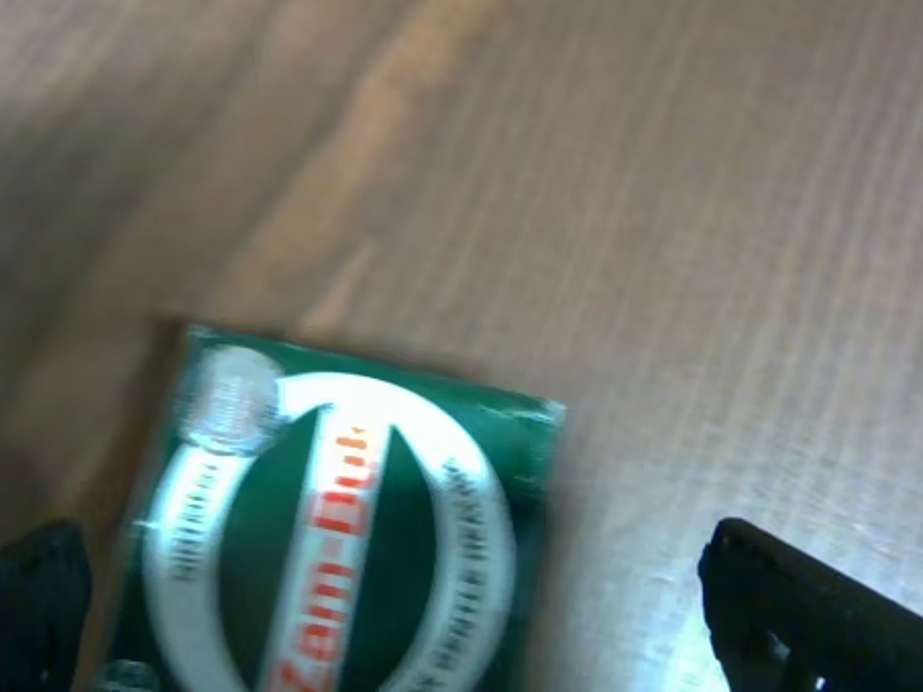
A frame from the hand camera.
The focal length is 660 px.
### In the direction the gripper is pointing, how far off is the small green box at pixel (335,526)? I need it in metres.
0.009 m

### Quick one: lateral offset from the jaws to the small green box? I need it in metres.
left 0.007 m

